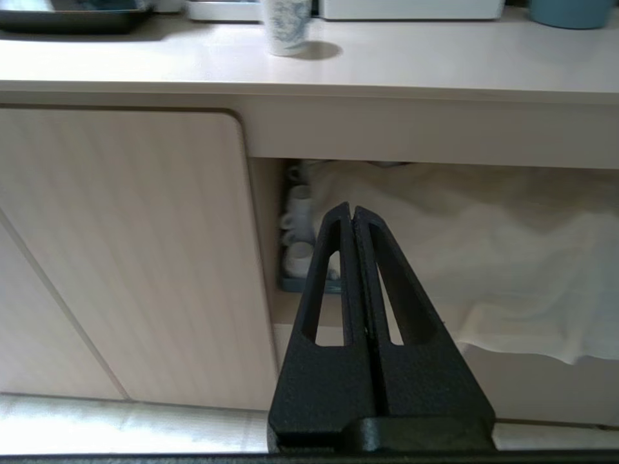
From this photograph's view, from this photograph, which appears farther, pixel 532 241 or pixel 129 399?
pixel 129 399

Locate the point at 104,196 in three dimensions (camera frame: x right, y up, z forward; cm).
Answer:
(-30.1, 5.3, 62.3)

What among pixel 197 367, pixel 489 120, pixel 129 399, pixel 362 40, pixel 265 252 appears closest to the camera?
pixel 489 120

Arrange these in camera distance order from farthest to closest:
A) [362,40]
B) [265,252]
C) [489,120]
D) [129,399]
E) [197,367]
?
[129,399] → [197,367] → [265,252] → [362,40] → [489,120]

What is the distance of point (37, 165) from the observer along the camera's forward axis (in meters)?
0.597

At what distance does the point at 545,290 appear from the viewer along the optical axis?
0.780 meters

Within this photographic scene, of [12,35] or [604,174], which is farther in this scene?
[604,174]

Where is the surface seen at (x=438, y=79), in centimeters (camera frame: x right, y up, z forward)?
(15.2, 18.0, 49.7)

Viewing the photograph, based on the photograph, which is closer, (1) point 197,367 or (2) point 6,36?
(2) point 6,36

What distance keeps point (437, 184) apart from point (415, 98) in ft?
1.117

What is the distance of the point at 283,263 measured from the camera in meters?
0.881

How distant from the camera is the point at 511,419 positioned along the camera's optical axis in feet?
3.442

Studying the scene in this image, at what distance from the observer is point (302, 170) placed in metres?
0.883

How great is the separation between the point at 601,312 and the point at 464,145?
0.503 meters

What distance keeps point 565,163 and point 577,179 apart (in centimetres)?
30.5

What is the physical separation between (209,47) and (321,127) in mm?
205

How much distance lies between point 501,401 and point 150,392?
85.6cm

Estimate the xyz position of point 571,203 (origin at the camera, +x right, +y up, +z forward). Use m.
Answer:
(0.468, 0.052, 0.746)

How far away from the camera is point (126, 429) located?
1087 mm

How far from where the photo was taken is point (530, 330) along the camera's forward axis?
0.797 m

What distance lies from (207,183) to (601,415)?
1.068 metres

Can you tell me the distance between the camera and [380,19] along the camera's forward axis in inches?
26.13

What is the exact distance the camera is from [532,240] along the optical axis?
75.0 centimetres
